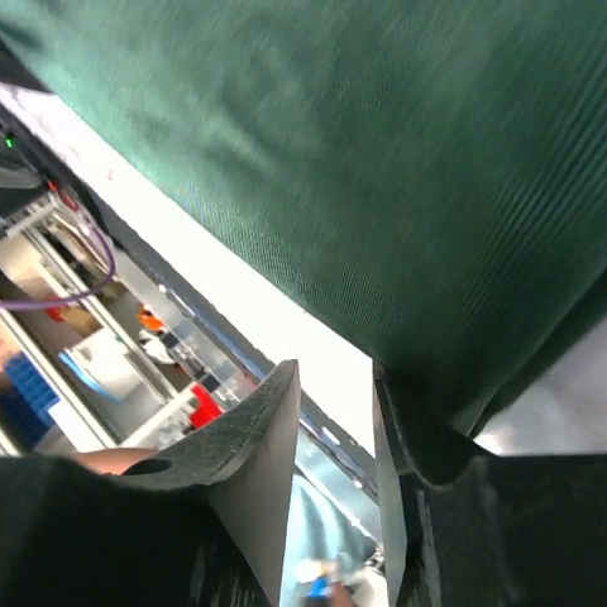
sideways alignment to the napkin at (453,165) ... right by 2.0 centimetres
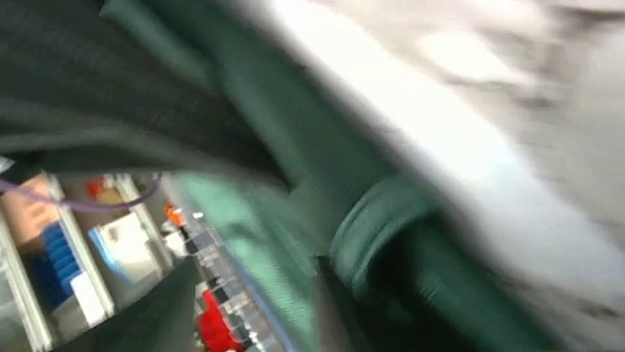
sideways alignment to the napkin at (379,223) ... right by 2.3 centimetres
